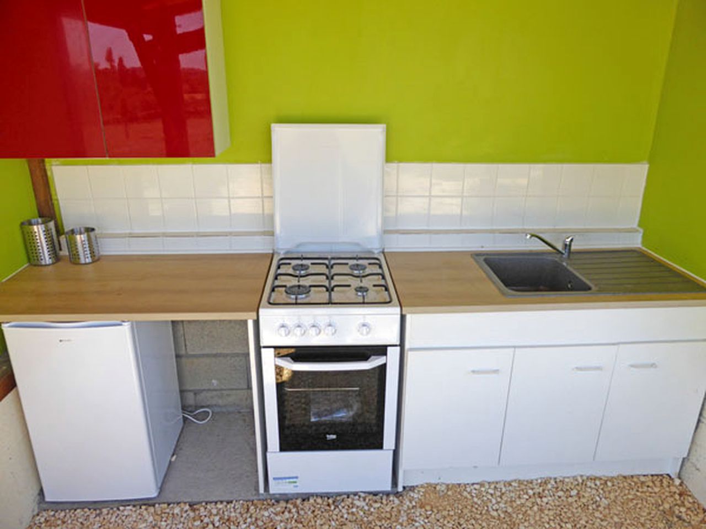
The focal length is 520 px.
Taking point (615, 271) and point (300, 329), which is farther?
point (615, 271)

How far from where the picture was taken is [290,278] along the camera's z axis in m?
2.25

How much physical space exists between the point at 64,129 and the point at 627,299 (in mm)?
2289

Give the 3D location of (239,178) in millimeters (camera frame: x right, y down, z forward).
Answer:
(-542, -412, 2490)

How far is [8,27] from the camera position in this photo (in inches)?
72.4

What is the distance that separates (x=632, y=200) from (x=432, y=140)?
1.08 meters

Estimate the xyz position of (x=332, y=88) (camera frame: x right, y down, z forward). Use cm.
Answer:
(-9, -80, 238)

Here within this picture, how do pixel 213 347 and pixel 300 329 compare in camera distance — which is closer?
pixel 300 329

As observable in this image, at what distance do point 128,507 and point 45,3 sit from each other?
2.01 m

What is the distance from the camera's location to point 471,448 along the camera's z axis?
2264 millimetres

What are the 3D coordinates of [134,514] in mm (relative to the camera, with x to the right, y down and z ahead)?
(-930, 1066, 2217)

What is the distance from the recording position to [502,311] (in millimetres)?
2037

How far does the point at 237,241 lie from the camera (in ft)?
8.37

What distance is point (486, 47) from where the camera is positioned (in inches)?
92.9

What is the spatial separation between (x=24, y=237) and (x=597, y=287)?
8.19ft

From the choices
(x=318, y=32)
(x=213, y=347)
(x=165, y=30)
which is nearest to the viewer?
(x=165, y=30)

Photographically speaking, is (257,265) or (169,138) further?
(257,265)

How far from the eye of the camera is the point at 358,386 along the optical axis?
2.08 m

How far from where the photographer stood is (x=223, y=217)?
2549mm

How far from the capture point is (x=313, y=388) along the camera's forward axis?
2.07 metres

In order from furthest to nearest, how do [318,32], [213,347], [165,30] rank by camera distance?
1. [213,347]
2. [318,32]
3. [165,30]

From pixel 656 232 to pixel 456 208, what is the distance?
98 centimetres

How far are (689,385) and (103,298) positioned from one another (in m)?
2.46
